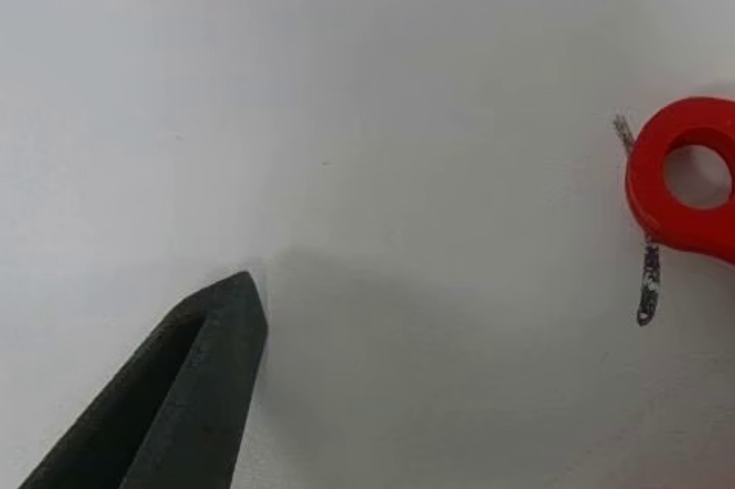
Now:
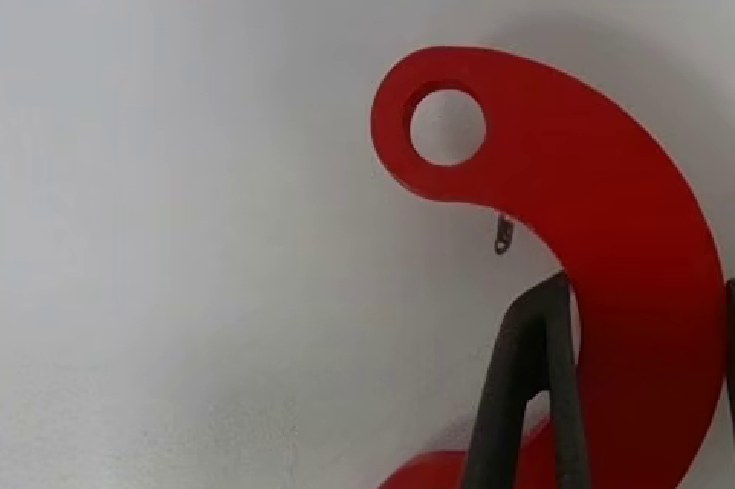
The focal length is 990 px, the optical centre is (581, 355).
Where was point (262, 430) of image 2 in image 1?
out of view
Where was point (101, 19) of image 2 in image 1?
[225, 64]
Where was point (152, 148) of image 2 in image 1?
[275, 203]
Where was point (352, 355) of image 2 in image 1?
[483, 427]
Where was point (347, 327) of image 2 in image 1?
[478, 398]
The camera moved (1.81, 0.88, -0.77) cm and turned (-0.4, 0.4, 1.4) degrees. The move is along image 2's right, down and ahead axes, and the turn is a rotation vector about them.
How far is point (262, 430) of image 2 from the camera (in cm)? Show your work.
In image 1: out of view, so can't triangulate
Depth ≈ 13.5 cm
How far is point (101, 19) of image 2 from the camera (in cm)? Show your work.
In image 1: (225, 64)
Lens distortion: small
Corrected for the turn = (225, 64) rotated by (0.4, -0.4, -1.4) degrees = (209, 65)
Parallax in x = 209 - 101 = 108 px
Pixels from centre = 209 - 581 = -372 px
Depth = (focal length · move right - pixels from centre · move ahead) / parallax = (990 · 1.81 - (-372) · (-0.77)) / 108 = (1791.9 - 286.44) / 108 = 1505.46 / 108 = 13.9 cm
